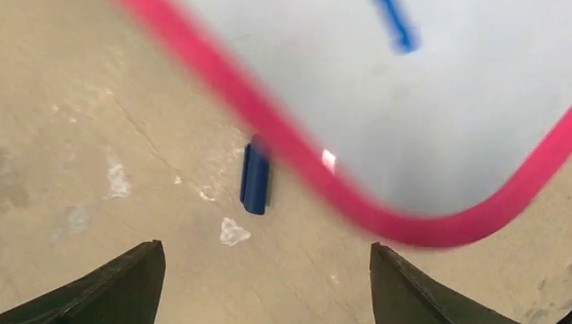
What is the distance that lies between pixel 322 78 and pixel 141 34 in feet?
0.30

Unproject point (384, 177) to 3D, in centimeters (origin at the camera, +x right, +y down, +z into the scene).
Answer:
(5.1, 0.8, 23.1)

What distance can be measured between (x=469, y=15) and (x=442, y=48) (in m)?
0.02

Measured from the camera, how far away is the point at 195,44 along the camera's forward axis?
0.726 ft

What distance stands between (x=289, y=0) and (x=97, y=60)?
0.337 feet

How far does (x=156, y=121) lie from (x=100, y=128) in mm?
32

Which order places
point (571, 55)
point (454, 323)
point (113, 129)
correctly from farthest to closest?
1. point (113, 129)
2. point (571, 55)
3. point (454, 323)

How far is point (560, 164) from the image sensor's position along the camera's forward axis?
22.1 centimetres

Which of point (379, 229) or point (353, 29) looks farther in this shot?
point (379, 229)

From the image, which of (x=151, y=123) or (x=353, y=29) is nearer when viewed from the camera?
(x=353, y=29)

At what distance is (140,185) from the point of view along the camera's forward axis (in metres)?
0.24

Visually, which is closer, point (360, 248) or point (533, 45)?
point (533, 45)

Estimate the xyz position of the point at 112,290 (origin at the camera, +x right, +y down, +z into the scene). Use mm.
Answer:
(-41, 30, 103)

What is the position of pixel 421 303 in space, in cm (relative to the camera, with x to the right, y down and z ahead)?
(2.8, 3.0, 9.1)

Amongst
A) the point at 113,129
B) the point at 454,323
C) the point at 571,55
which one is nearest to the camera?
the point at 454,323

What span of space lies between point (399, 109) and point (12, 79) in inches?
7.98

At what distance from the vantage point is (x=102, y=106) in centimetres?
23.4

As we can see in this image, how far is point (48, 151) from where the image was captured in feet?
0.80

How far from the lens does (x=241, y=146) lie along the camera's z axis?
0.765 feet

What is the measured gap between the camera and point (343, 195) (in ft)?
0.77

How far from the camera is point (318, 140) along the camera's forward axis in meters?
0.23

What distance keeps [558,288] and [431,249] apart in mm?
74

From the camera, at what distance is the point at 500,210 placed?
0.23m
